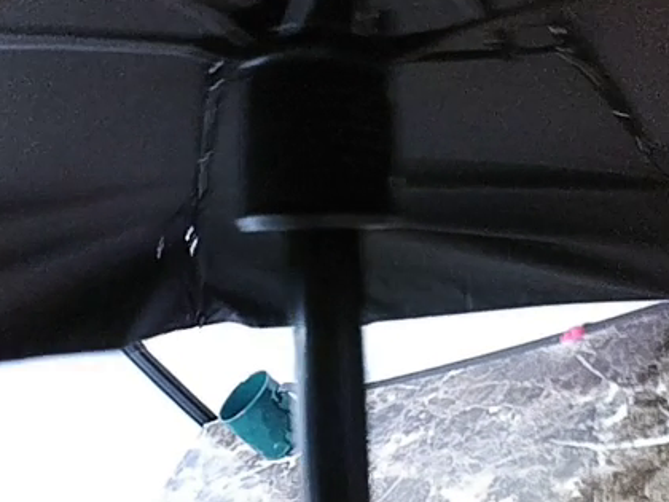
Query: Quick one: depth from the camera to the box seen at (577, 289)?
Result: can't see any box
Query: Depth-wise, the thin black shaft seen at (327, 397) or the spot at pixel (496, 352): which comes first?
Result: the thin black shaft seen at (327, 397)
